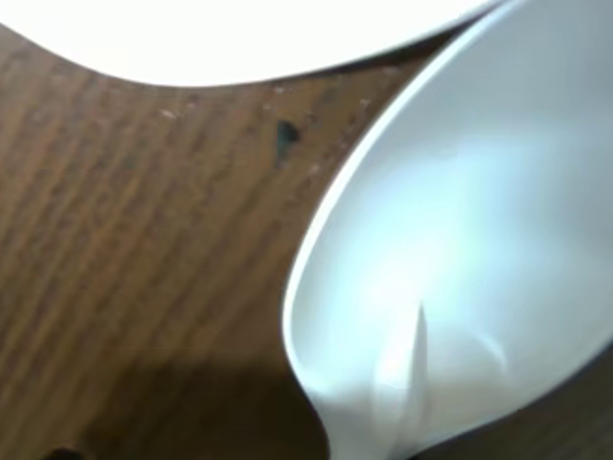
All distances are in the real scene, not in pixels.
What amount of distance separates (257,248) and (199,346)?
18mm

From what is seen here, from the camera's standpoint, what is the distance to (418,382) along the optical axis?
87 millimetres

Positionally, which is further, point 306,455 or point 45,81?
point 306,455

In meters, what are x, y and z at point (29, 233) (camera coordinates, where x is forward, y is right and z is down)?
(0.074, -0.035, 0.000)

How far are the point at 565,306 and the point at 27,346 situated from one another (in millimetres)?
73

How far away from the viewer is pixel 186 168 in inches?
2.80

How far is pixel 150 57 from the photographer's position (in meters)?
0.06

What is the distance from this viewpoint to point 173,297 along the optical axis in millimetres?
80

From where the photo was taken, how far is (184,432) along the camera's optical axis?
9.2cm

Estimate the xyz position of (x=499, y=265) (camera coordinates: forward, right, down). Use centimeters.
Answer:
(7.9, 2.4, 0.5)

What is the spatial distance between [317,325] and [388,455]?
2.5cm

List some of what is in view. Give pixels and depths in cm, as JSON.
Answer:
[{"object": "white spoon", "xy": [518, 211], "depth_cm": 7.6}]

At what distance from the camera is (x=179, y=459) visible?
0.10 metres

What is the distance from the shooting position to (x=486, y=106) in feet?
0.23

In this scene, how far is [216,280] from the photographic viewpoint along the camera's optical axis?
0.259 ft

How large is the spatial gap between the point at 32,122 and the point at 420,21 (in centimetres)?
4.3

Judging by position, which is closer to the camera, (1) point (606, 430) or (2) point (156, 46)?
(2) point (156, 46)
